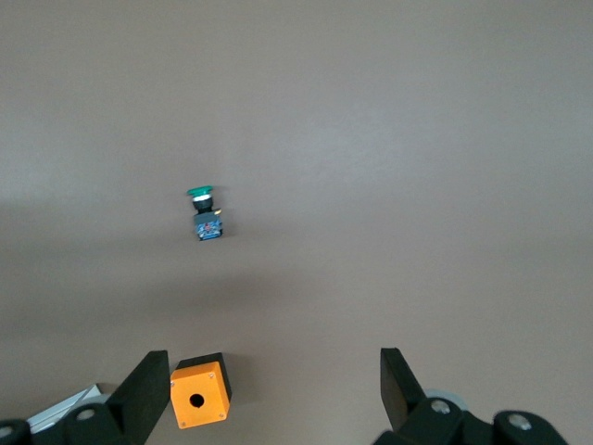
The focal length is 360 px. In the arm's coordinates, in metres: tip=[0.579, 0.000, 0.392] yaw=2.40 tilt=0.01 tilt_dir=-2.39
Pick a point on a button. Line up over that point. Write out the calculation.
Button: at (206, 211)
Where the gripper would land: (289, 235)
Gap right in the picture ~ -0.122 m
Gap up in the picture ~ 0.041 m
Picture right, in the arm's axes = (cos(yaw), sin(yaw)) = (cos(2.40), sin(2.40)) = (-0.737, 0.675)
Picture up, in the arm's axes = (-sin(yaw), cos(yaw)) = (-0.675, -0.737)
Move = gap right * picture right + gap up * picture up = -0.122 * (-0.737, 0.675) + 0.041 * (-0.675, -0.737) = (0.062, -0.113) m
New position = tip + move = (0.579, 0.000) + (0.062, -0.113) = (0.641, -0.113) m
Distance to move = sqrt(0.062**2 + (-0.113)**2) = 0.129 m
Already lined up (within 0.02 m)? 0.129 >= 0.02, so no
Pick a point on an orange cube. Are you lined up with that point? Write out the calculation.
Orange cube: at (199, 390)
Where the gripper would land: (289, 235)
Gap right in the picture ~ -0.134 m
Gap up in the picture ~ -0.218 m
Picture right, in the arm's axes = (cos(yaw), sin(yaw)) = (cos(2.40), sin(2.40)) = (-0.737, 0.675)
Picture up, in the arm's axes = (-sin(yaw), cos(yaw)) = (-0.675, -0.737)
Move = gap right * picture right + gap up * picture up = -0.134 * (-0.737, 0.675) + (-0.218) * (-0.675, -0.737) = (0.246, 0.070) m
New position = tip + move = (0.579, 0.000) + (0.246, 0.070) = (0.825, 0.070) m
Distance to move = sqrt(0.246**2 + 0.070**2) = 0.256 m
Lined up (within 0.02 m)? 0.256 >= 0.02, so no
